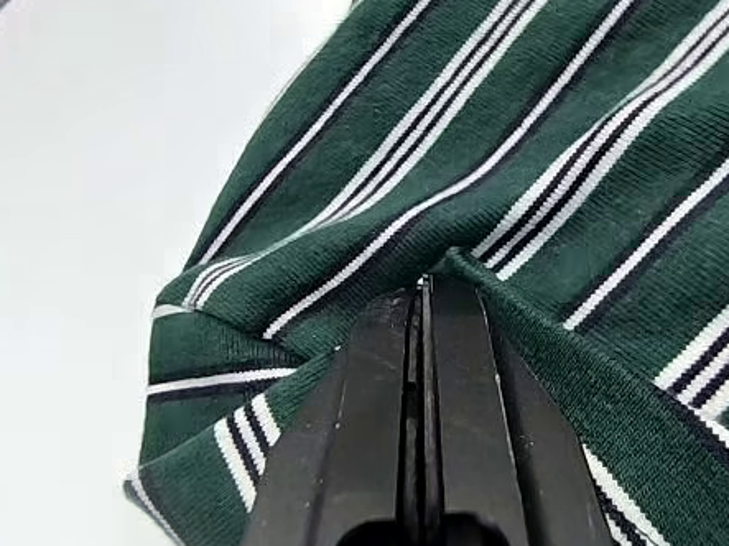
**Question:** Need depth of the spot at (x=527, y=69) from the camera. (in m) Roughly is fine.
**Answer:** Around 0.12 meters

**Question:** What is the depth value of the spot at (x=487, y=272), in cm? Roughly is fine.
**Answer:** Around 10 centimeters

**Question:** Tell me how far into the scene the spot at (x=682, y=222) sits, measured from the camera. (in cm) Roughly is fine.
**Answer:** Around 9 centimeters

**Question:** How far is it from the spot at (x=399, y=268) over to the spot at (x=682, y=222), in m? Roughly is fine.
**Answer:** Around 0.05 meters

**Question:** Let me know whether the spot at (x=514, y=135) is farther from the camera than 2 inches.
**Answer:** Yes

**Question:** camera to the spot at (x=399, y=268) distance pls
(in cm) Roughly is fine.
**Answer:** Around 10 centimeters

